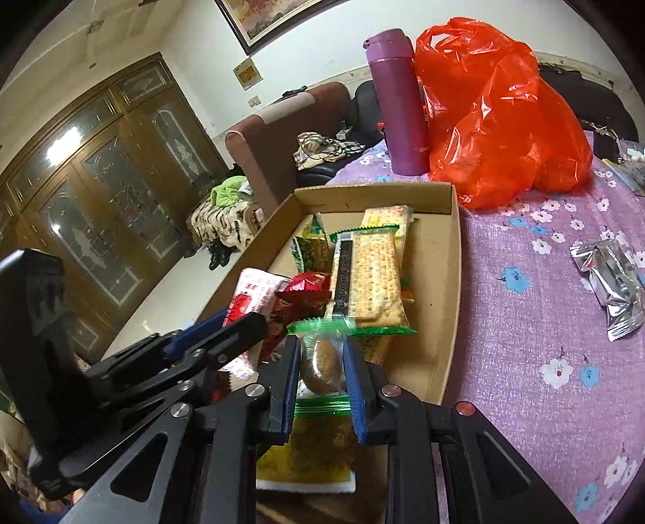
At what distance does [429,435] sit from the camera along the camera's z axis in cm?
5.6

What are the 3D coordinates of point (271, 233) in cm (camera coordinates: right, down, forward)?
(-5.7, -5.5, 29.3)

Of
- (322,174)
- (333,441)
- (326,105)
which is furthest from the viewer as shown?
(326,105)

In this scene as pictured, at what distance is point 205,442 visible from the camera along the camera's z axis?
0.066 meters

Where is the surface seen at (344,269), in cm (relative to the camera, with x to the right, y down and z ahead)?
(1.8, -0.6, 17.2)

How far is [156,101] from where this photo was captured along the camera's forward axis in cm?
194.1

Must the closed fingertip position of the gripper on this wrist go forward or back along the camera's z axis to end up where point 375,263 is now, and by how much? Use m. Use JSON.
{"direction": "forward", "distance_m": 0.040}

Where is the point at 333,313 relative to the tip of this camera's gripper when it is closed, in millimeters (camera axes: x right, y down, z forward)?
(8, -15, 20)

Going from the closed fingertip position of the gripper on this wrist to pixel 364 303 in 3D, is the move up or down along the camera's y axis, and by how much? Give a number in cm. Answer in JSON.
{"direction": "up", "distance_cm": 2.1}

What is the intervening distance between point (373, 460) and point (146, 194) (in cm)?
316.4

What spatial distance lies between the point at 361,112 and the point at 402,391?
1669 millimetres

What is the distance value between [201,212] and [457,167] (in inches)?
93.96

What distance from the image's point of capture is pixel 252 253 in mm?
272

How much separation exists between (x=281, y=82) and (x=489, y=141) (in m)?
2.220

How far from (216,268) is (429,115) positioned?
2.082m

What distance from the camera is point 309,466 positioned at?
9.3cm

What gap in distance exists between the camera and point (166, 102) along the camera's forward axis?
205.0 cm

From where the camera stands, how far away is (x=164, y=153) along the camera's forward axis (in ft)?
7.502

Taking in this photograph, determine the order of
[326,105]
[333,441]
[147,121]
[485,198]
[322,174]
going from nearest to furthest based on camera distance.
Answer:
[333,441] → [485,198] → [322,174] → [326,105] → [147,121]

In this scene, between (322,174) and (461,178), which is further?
(322,174)

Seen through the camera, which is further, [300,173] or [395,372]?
[300,173]

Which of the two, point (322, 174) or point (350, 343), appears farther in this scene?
point (322, 174)

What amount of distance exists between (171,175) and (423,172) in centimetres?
309.8

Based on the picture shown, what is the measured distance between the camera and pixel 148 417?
6.6 centimetres

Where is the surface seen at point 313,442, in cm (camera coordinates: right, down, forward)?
(-0.3, 8.1, 10.3)

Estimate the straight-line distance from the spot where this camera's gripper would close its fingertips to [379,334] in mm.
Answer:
36

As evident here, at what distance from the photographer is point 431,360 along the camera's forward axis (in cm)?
14.8
